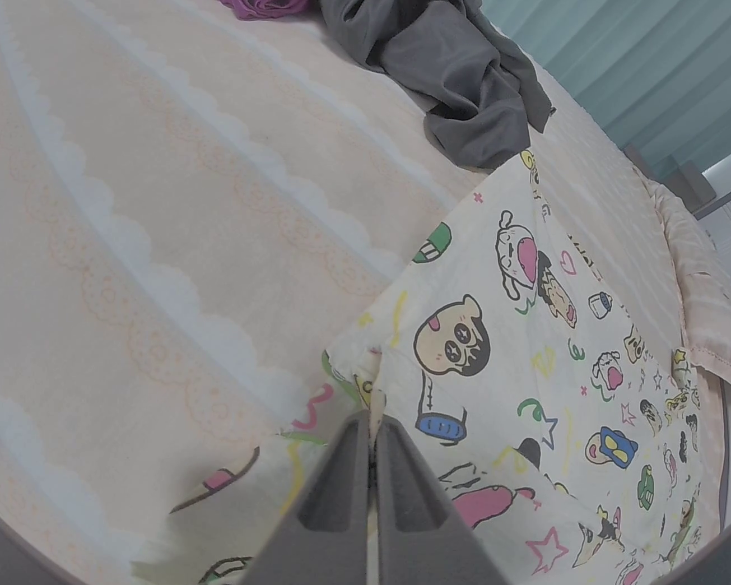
**Question:** Would the spot at (x=311, y=317) be more than 300 millimeters from the camera in this shot? Reply YES or NO.
**Answer:** NO

**Question:** Depth check: which is nearer the camera, the spot at (x=196, y=130) or the spot at (x=359, y=459)? Answer in a sentence.
**Answer:** The nearer to the camera, of the spot at (x=196, y=130) and the spot at (x=359, y=459), is the spot at (x=359, y=459).

**Question:** which one closer to camera, the spot at (x=179, y=496) or the spot at (x=596, y=145)? Answer in a sentence.
**Answer:** Between the spot at (x=179, y=496) and the spot at (x=596, y=145), the one that comes first in depth is the spot at (x=179, y=496).

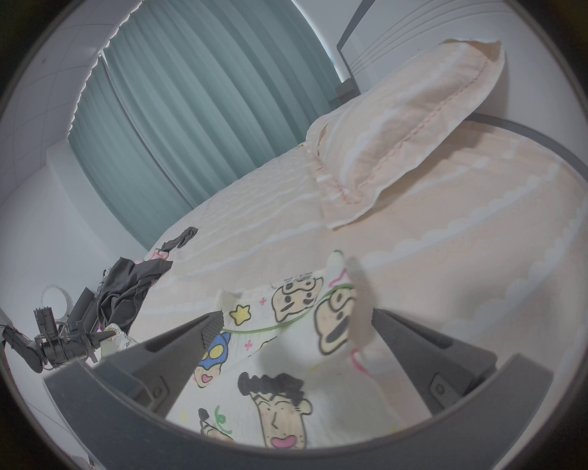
**Question:** Would the spot at (x=289, y=134) be more than 500 millimeters from the camera in this shot? Reply YES or NO.
**Answer:** YES

**Question:** Depth check: which is nearer the camera, the spot at (x=310, y=122) or the spot at (x=397, y=211)? Answer in a sentence.
**Answer:** The nearer to the camera, of the spot at (x=310, y=122) and the spot at (x=397, y=211), is the spot at (x=397, y=211).

**Question:** which one closer to camera, the spot at (x=199, y=151) or the spot at (x=166, y=291)? Answer in a sentence.
**Answer:** Between the spot at (x=199, y=151) and the spot at (x=166, y=291), the one that comes first in depth is the spot at (x=166, y=291).

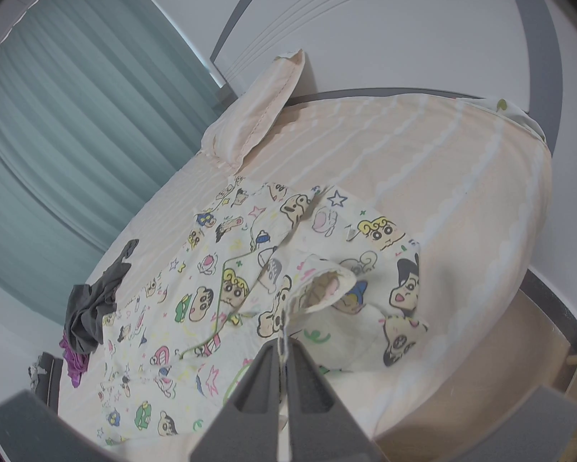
**Question:** Would the spot at (x=208, y=157) be more than 420 millimeters from the camera in this shot? Reply YES or NO.
**Answer:** YES

**Question:** Depth check: which is nearer the camera, the spot at (x=394, y=380) or the spot at (x=261, y=310)? Answer in a sentence.
**Answer:** The nearer to the camera, of the spot at (x=394, y=380) and the spot at (x=261, y=310), is the spot at (x=394, y=380).

**Question:** which one closer to camera, the spot at (x=436, y=340) or the spot at (x=270, y=244)? Answer in a sentence.
**Answer:** Between the spot at (x=436, y=340) and the spot at (x=270, y=244), the one that comes first in depth is the spot at (x=436, y=340).

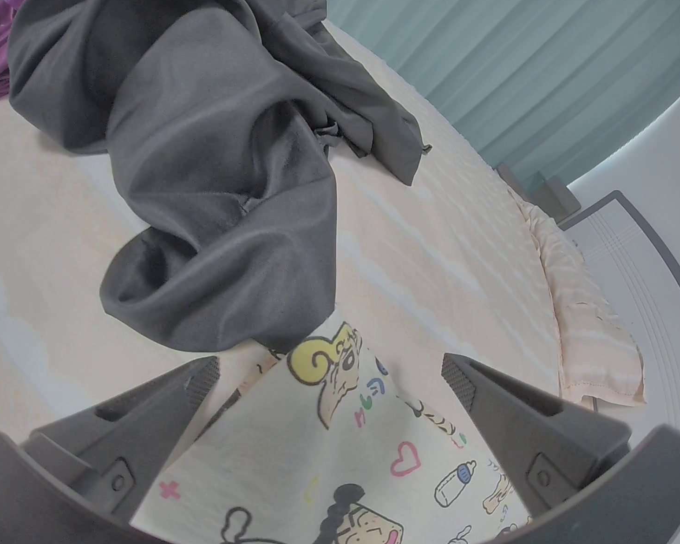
**Question:** Would the spot at (x=123, y=253) be more than 30 millimeters from the camera in this shot? Reply YES or NO.
**Answer:** YES

**Question:** Depth check: which is nearer the camera, the spot at (x=426, y=450) or the spot at (x=518, y=246)? Answer in a sentence.
**Answer:** The nearer to the camera, of the spot at (x=426, y=450) and the spot at (x=518, y=246), is the spot at (x=426, y=450).

**Question:** which one closer to camera, the spot at (x=381, y=411) or the spot at (x=394, y=270)? Answer in a sentence.
**Answer:** Between the spot at (x=381, y=411) and the spot at (x=394, y=270), the one that comes first in depth is the spot at (x=381, y=411).

